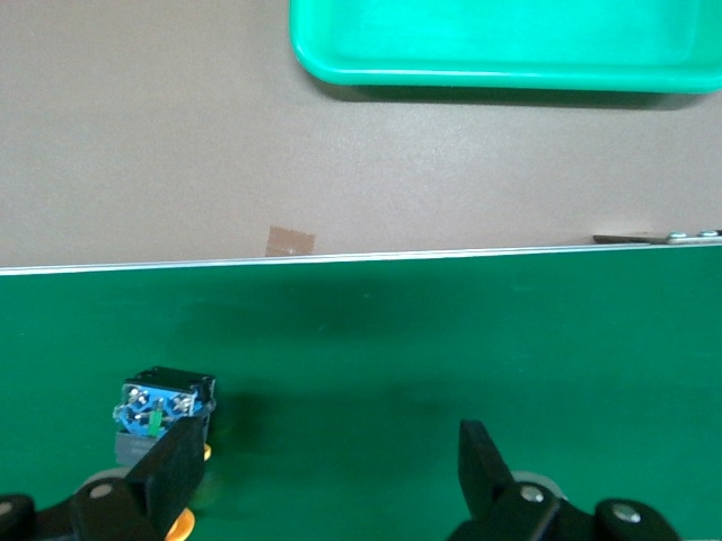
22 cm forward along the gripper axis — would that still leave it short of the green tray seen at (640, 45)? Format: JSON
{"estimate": false}

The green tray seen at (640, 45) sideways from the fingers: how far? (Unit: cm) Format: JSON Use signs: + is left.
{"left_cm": -17.4}

